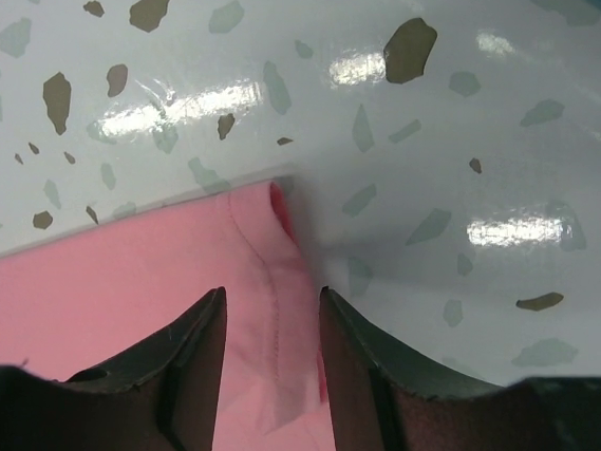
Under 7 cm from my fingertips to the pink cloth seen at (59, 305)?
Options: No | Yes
No

